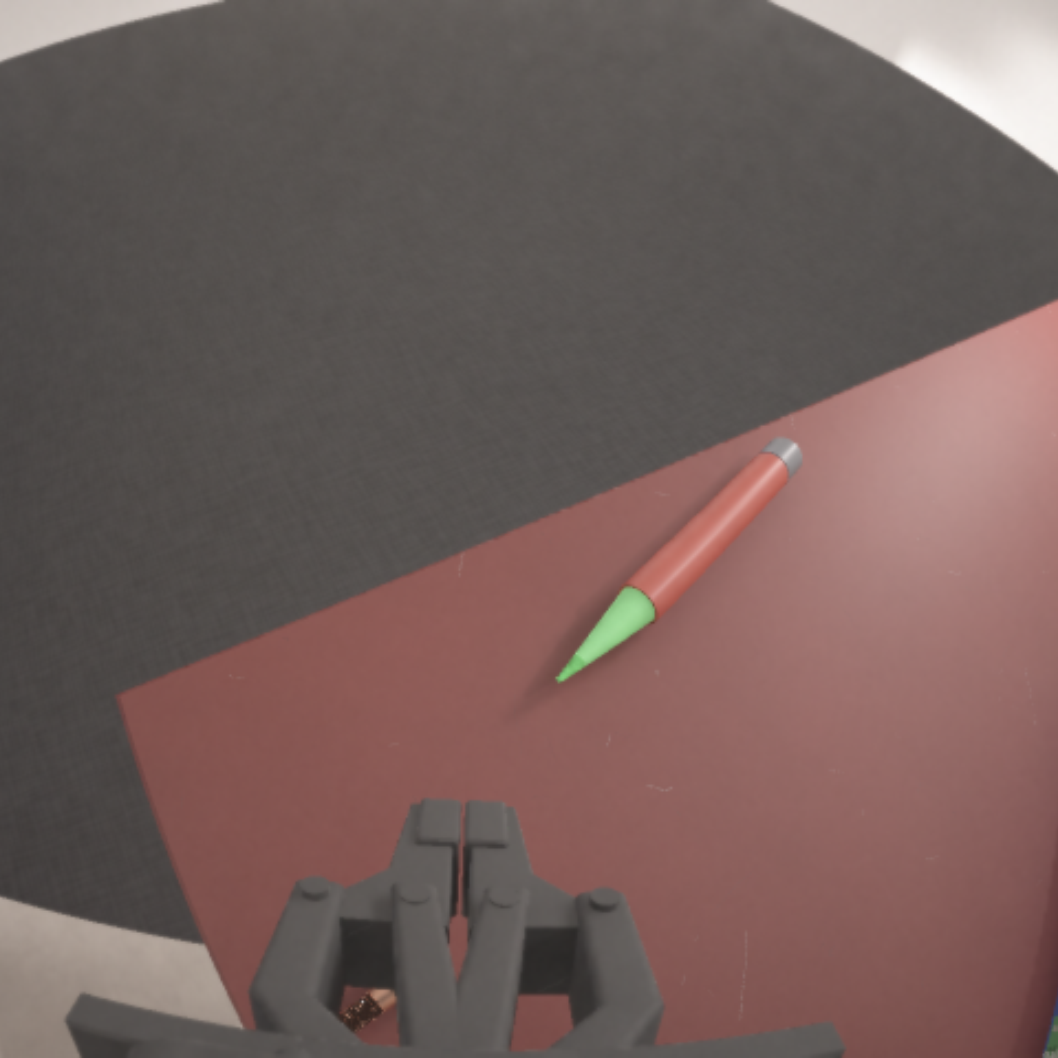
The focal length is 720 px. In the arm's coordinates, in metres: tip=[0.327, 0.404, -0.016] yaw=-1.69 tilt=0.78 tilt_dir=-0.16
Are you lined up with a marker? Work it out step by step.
Marker: pixel (691, 552)
Going straight down, the gripper lands at: (448, 884)
Error right in the picture ≈ 0.078 m
Error up in the picture ≈ 0.111 m
Picture right, in the arm's axes = (cos(yaw), sin(yaw)) = (cos(-1.69), sin(-1.69)) = (-0.119, -0.993)
Picture up, in the arm's axes = (-sin(yaw), cos(yaw)) = (0.993, -0.119)
Move = error right × picture right + error up × picture up = 0.078 × (-0.119, -0.993) + 0.111 × (0.993, -0.119) = (0.101, -0.091) m
Target = tip + move = (0.327, 0.404) + (0.101, -0.091) = (0.428, 0.313) m
Length of the move = √(0.101² + (-0.091)²) = 0.136 m
Lined up (within 0.02 m)? 0.136 ≥ 0.02, so no
